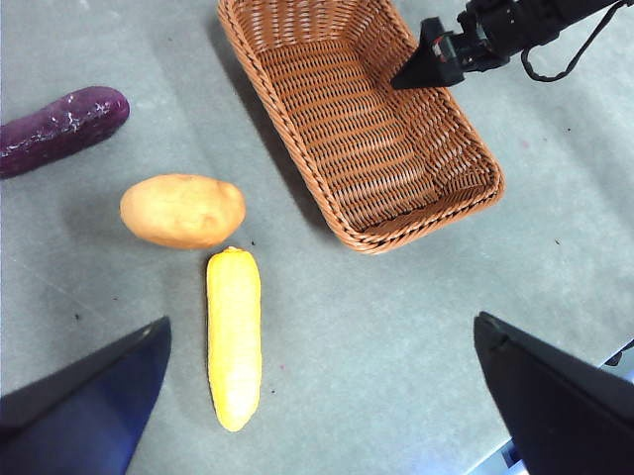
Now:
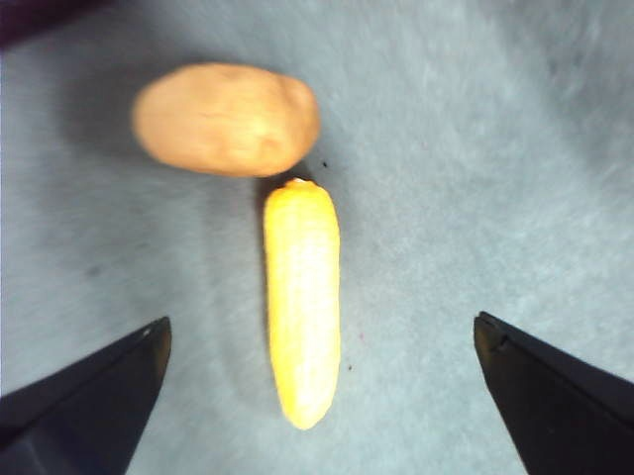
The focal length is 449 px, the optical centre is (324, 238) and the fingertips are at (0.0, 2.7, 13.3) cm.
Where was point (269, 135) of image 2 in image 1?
[209, 213]
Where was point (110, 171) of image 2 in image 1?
[96, 248]
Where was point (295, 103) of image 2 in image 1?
[227, 195]
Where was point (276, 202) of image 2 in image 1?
[214, 260]
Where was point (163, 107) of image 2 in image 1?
[139, 198]
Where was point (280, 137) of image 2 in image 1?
[217, 215]
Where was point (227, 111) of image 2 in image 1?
[181, 198]
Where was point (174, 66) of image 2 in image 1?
[148, 178]
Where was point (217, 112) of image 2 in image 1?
[175, 199]
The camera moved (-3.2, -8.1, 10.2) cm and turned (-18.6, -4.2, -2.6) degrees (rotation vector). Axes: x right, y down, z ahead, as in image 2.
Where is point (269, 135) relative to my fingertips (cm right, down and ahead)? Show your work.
Match in image 1: (209, 213)
Lens distortion: small
Without the rotation = (209, 213) rotated by (18.6, 4.2, 2.6) degrees = (241, 55)
Parallax in y = 55 - 135 = -80 px
Pixels from centre = 55 - 238 = -183 px
Depth = (focal length × move down - pixels from centre × move ahead) / parallax = (449 × (-8.1) - (-183) × 10.2) / (-80) = (-3636.9 - (-1866.6)) / (-80) = -1770.3 / (-80) = 22.1 cm
Right of the camera = (x - centre x) × depth / focal length = (269 - 324) × 22.1 / 449 = -2.7 cm
Down from the camera = (y - centre y) × depth / focal length = (135 - 238) × 22.1 / 449 = -5.1 cm
From the fingertips = (right, down, depth) - fingertips = (-2.7, -5.1, 22.1) - (0.0, 2.7, 13.3) = (-2.7, -7.8, 8.8) cm
Would the fingertips close on that exact spot? no
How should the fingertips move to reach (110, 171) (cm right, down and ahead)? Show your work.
Match in image 1: (96, 248)
Lens distortion: small
Without the rotation = (96, 248) rotated by (18.6, 4.2, 2.6) degrees = (129, 90)
Parallax in y = 90 - 171 = -81 px
Pixels from centre = 90 - 238 = -148 px
Depth = (focal length × move down - pixels from centre × move ahead) / parallax = (449 × (-8.1) - (-148) × 10.2) / (-81) = (-3636.9 - (-1509.6)) / (-81) = -2127.3 / (-81) = 26.3 cm
Right of the camera = (x - centre x) × depth / focal length = (110 - 324) × 26.3 / 449 = -12.5 cm
Down from the camera = (y - centre y) × depth / focal length = (171 - 238) × 26.3 / 449 = -3.9 cm
From the fingertips = (right, down, depth) - fingertips = (-12.5, -3.9, 26.3) - (0.0, 2.7, 13.3) = (-12.5, -6.6, 13.0) cm
Would the fingertips close on that exact spot? no
